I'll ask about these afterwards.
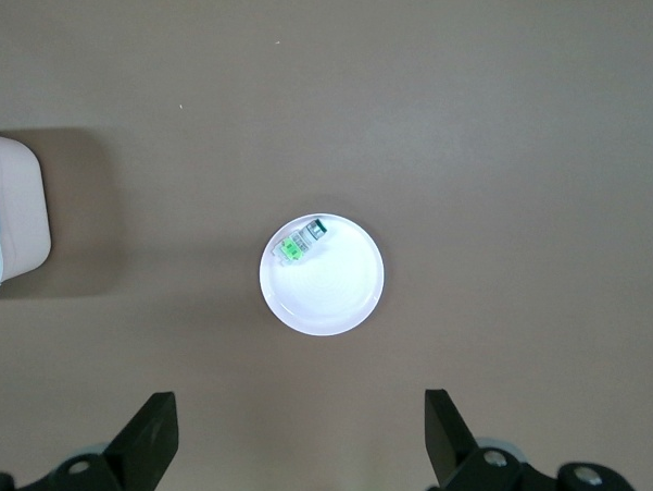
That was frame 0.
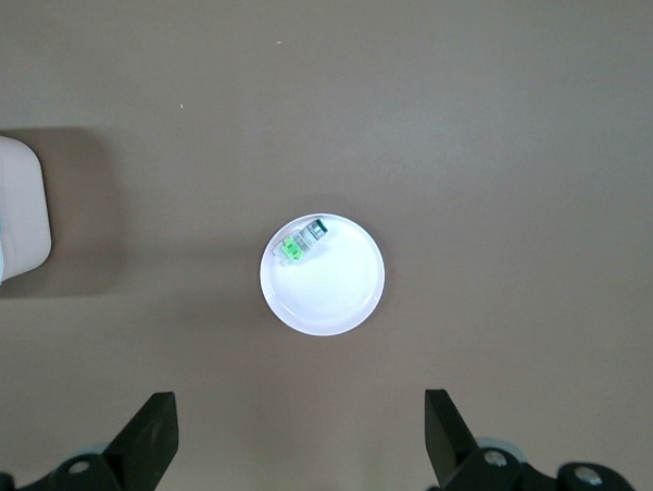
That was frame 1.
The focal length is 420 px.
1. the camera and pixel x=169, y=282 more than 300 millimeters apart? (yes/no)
Yes.
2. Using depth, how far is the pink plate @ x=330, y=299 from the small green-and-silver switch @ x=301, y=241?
105 millimeters.
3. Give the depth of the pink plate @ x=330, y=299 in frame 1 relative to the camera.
643 millimeters.
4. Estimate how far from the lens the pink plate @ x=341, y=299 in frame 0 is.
642 millimeters.
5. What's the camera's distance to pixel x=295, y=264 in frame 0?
639 millimeters.
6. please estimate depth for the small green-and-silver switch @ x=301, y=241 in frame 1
606 millimeters.
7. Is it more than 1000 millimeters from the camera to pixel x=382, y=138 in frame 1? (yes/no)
No.
